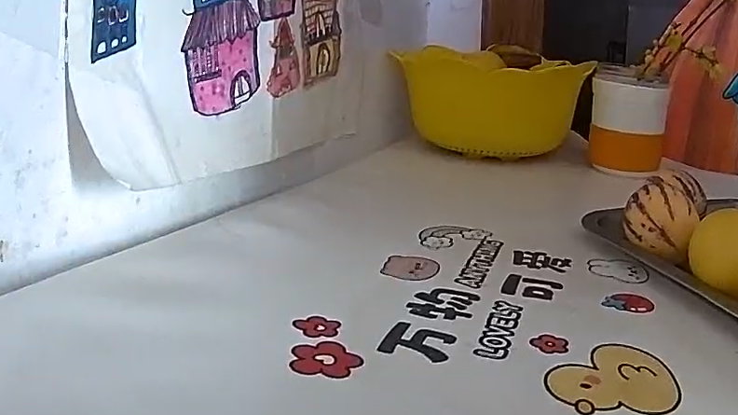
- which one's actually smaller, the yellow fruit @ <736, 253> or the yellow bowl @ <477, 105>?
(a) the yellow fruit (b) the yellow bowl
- a
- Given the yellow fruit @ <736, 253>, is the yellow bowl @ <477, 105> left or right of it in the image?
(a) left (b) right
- a
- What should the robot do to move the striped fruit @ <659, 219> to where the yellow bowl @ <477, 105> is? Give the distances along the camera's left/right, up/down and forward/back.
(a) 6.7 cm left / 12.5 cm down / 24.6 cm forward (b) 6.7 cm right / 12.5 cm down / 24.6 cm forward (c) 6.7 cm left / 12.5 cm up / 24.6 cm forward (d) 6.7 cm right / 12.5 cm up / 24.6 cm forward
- c
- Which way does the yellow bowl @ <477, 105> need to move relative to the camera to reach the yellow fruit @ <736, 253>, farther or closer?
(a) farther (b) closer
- b
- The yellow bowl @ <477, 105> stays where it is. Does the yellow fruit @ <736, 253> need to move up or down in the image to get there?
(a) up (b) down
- a
